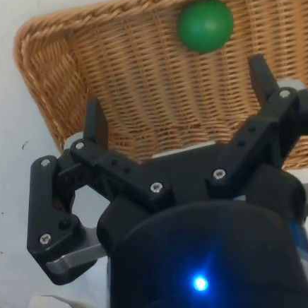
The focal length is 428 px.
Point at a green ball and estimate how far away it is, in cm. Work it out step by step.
Location: (205, 23)
Endpoints: (178, 34), (232, 16)
Size in the image = √((232 − 178)² + (34 − 16)²) = 57 px
True size ≈ 4.3 cm
Distance from the camera = focal length × true size ÷ size in the image = 428 × 4.3 ÷ 57 = 32.3 cm
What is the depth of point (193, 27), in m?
0.336
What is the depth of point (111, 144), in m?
0.458
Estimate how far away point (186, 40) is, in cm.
34.6
